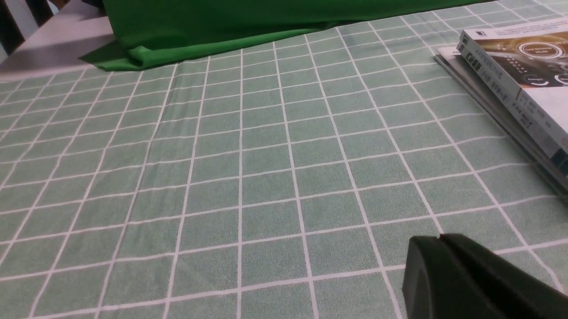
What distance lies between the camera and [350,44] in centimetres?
58.0

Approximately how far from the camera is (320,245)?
0.30 metres

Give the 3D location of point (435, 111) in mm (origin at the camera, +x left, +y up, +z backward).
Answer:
(-154, 54, -412)

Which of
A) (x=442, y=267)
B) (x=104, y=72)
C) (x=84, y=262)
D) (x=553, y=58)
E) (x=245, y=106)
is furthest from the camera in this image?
(x=104, y=72)

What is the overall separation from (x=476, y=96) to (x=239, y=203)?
0.27 metres

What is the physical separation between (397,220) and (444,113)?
156 mm

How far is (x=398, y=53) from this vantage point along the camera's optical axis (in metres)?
0.53

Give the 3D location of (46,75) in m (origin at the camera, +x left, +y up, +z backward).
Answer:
(0.400, 0.150, -0.674)

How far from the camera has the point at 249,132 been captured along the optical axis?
17.26 inches

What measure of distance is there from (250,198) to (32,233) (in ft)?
0.65

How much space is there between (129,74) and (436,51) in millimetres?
447

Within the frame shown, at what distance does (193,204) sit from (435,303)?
0.30m

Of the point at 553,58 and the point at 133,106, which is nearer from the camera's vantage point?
the point at 553,58

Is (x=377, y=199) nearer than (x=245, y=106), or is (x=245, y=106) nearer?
(x=377, y=199)

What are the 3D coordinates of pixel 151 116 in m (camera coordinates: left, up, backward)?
(0.169, 0.061, -0.504)

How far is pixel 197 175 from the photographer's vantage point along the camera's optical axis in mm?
391

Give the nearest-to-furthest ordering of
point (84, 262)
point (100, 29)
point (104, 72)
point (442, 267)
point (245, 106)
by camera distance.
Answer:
point (442, 267)
point (84, 262)
point (245, 106)
point (104, 72)
point (100, 29)

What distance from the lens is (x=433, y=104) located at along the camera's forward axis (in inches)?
16.66

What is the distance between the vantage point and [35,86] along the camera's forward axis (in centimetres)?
64.3

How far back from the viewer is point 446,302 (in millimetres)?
85

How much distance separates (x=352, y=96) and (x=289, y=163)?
13.3 cm

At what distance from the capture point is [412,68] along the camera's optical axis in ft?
1.62
